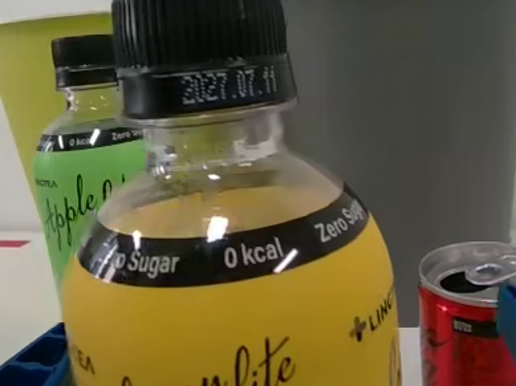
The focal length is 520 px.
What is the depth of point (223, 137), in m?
0.087
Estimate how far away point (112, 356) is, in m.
0.078
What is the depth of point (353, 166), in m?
0.332
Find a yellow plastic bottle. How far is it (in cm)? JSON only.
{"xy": [242, 366], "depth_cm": 7.5}
